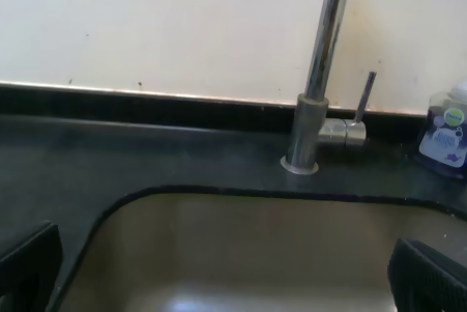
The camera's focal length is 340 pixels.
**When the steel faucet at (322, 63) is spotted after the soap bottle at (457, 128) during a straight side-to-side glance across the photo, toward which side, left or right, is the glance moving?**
left

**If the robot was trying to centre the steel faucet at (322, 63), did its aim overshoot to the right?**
no

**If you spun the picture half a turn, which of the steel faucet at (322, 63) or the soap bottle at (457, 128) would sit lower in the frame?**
the steel faucet

